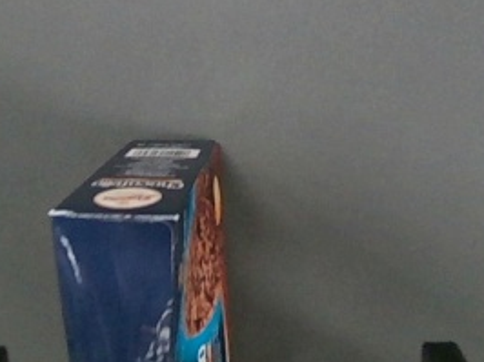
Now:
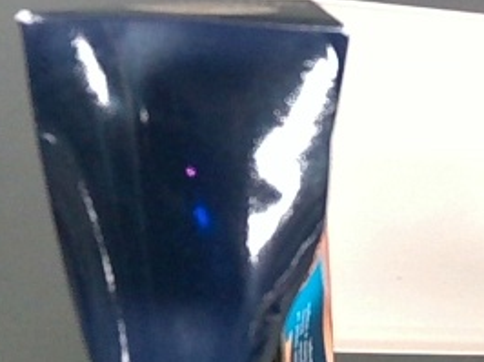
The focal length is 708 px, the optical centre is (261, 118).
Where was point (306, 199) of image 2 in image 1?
moved
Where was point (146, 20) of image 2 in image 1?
moved
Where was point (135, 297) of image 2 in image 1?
moved
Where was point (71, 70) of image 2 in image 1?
moved
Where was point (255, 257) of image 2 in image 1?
moved
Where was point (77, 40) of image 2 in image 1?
moved
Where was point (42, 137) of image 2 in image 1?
moved
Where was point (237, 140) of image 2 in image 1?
moved
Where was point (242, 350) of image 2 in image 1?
moved
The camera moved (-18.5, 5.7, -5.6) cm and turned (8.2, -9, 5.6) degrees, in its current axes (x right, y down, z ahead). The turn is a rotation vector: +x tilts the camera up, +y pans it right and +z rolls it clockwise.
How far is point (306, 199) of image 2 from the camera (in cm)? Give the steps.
Same point in image 1: it moved, so can't triangulate
Depth by eye ≈ 9.6 cm
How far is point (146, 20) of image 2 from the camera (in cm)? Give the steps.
Same point in image 1: it moved, so can't triangulate
Depth by eye ≈ 9.2 cm
